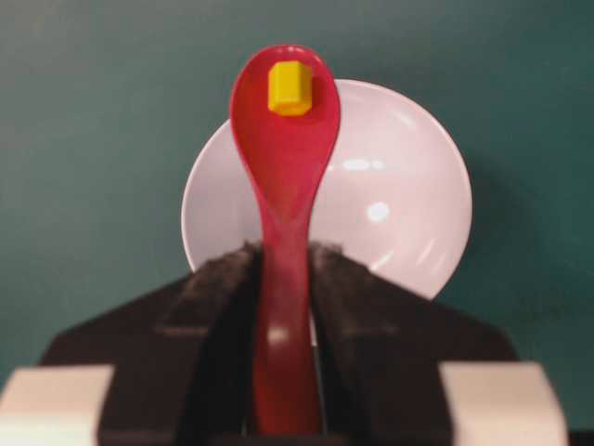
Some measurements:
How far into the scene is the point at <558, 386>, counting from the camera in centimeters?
I'd estimate 32.5 cm.

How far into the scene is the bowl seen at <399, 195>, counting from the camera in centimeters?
I'd estimate 36.4 cm.

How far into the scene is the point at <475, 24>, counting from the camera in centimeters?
I'd estimate 42.7 cm.

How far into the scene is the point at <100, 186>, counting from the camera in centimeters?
I'd estimate 42.0 cm.

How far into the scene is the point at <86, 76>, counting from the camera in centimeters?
I'd estimate 46.1 cm.

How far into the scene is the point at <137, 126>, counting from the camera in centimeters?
I'd estimate 43.4 cm.

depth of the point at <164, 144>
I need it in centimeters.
The point at <164, 144> sits about 42.5 cm away.

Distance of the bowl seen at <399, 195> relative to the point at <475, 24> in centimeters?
Best guess: 15.4 cm.

